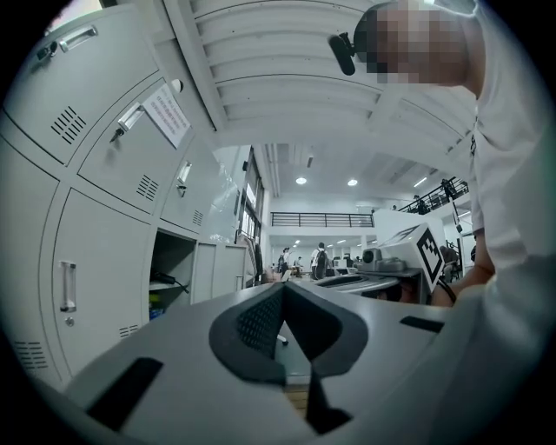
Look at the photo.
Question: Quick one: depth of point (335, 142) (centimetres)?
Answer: The depth is 134.8 cm.

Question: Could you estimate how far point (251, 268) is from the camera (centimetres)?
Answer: 212.3 cm or so.

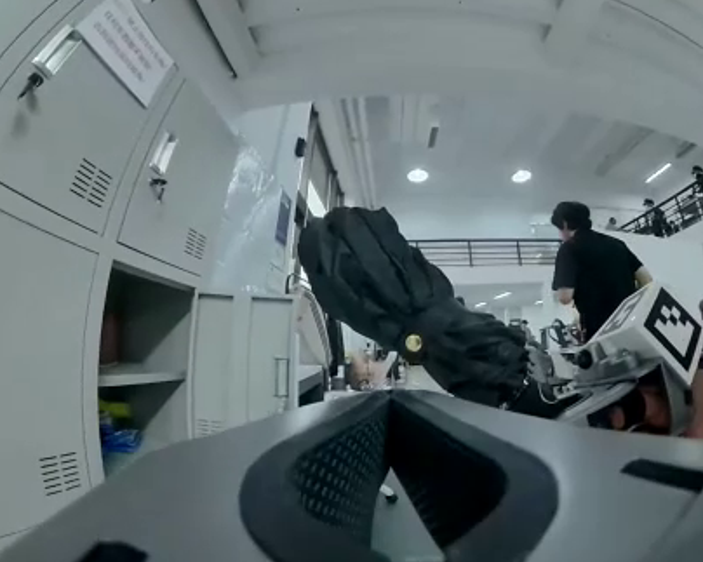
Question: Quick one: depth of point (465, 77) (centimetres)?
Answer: The depth is 117.1 cm.

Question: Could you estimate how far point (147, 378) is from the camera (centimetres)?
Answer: 48.9 cm or so.

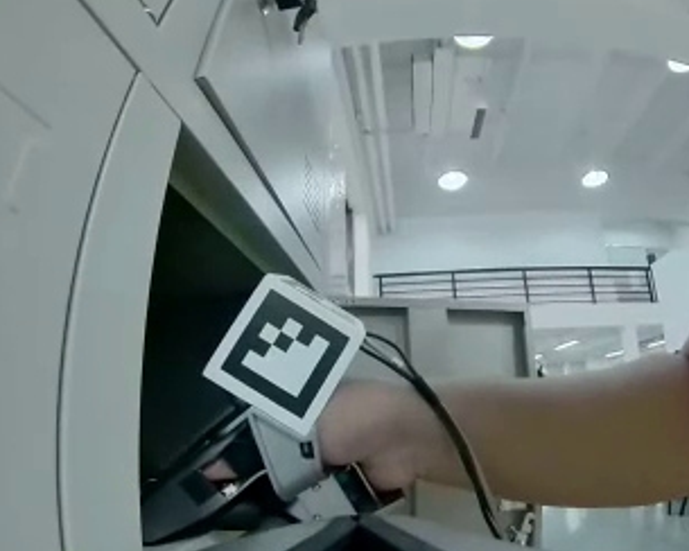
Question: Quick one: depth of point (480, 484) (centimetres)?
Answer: The depth is 16.7 cm.

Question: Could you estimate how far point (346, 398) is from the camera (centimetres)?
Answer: 19.4 cm or so.

